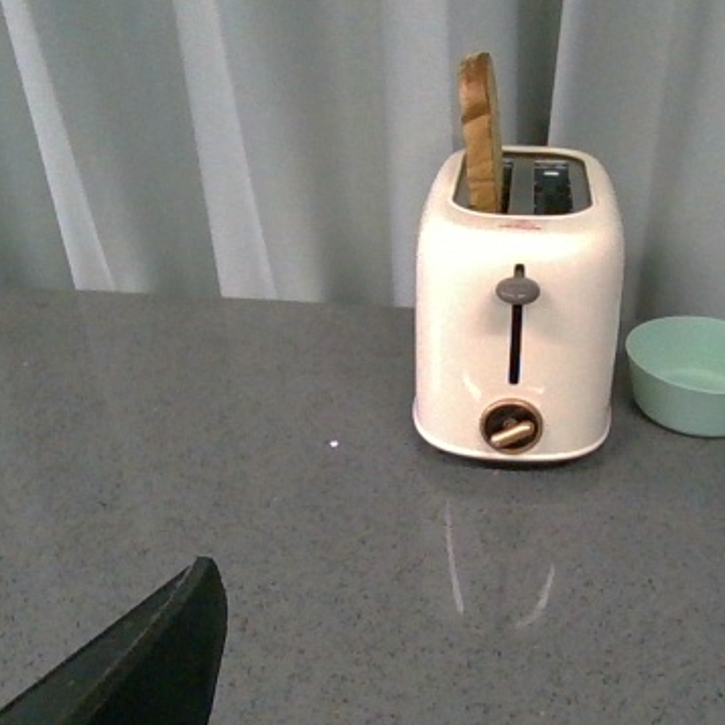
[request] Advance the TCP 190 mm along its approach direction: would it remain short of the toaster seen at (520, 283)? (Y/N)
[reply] Y
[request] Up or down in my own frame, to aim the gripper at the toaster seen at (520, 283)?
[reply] down
